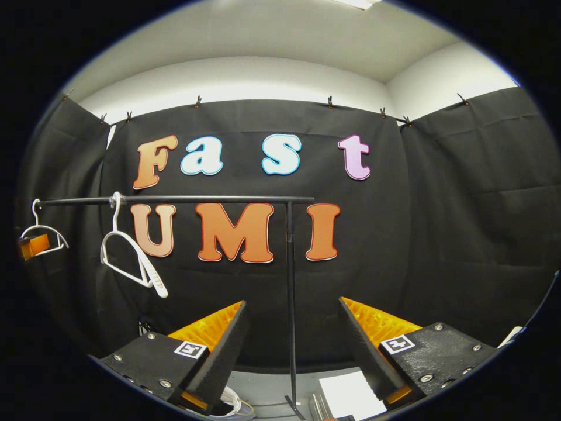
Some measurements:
the surface at (336, 185) depth value: 0.969 m.
the surface at (303, 211) or the surface at (188, 200) in front: The surface at (188, 200).
the surface at (427, 189) distance from lens: 0.879 m.
distance from camera to the surface at (376, 171): 0.999 m.
the surface at (141, 176) z distance from camera: 0.900 m.
viewer distance to the surface at (168, 279): 0.873 m.
